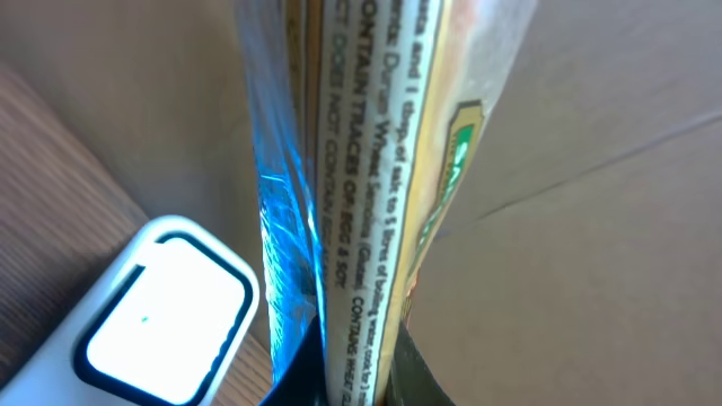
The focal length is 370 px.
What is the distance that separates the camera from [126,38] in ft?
0.880

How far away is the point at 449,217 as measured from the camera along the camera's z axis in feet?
0.898

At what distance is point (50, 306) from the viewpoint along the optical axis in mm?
220

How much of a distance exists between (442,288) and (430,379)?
9.84 inches

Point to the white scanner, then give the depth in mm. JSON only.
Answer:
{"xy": [152, 316], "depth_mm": 194}

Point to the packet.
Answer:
(361, 158)

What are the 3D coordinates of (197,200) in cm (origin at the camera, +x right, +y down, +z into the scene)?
(-13.7, -0.1, 31.2)

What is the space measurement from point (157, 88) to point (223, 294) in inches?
6.69

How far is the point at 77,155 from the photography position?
277 millimetres

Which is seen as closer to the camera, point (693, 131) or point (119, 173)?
point (693, 131)

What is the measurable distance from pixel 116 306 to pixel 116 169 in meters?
0.162

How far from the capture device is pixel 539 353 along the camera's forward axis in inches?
12.17

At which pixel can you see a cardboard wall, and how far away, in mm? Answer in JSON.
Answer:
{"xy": [587, 147], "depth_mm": 235}

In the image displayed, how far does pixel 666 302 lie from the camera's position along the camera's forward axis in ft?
0.875

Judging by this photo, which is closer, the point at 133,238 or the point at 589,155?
the point at 133,238

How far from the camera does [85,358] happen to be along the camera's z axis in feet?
0.542

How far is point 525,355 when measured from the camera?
0.313 meters

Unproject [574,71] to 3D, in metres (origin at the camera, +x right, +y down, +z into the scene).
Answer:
(0.131, -0.078, 0.219)

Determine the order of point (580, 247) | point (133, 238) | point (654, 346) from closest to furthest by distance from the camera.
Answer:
point (133, 238) → point (580, 247) → point (654, 346)

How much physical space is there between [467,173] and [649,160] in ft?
0.366
